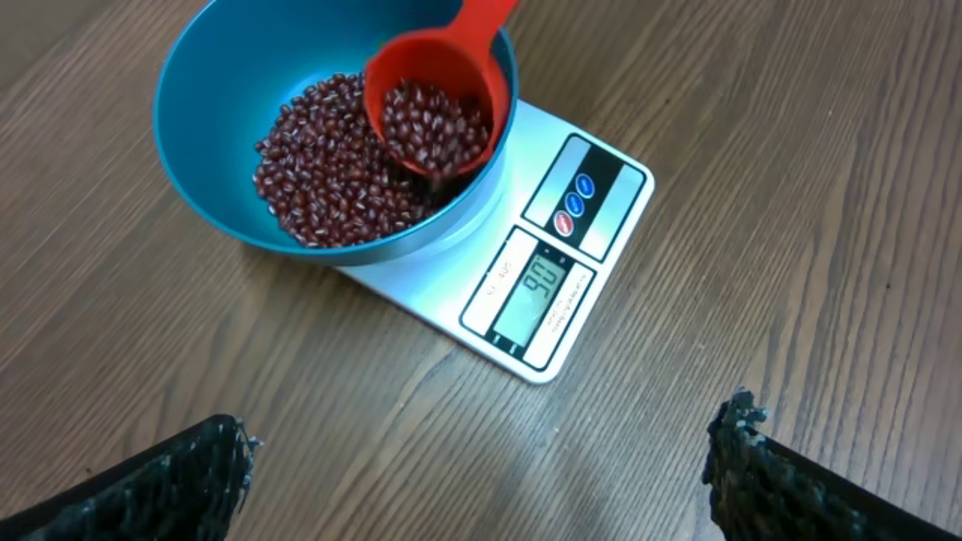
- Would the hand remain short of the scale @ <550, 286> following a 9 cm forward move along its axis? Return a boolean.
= true
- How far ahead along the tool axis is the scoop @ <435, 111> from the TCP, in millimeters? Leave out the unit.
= 165
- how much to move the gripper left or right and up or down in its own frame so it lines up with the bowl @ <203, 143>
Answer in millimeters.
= left by 141, up by 23
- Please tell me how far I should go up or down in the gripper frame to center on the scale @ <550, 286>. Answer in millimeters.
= down by 58
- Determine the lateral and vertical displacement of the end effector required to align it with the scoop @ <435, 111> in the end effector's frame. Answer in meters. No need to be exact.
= left by 0.02, up by 0.04
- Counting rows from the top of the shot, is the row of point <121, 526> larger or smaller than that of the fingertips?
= larger
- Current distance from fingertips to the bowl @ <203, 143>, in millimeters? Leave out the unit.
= 227
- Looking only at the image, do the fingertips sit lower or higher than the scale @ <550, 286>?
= lower
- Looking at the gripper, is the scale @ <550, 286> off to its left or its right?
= right
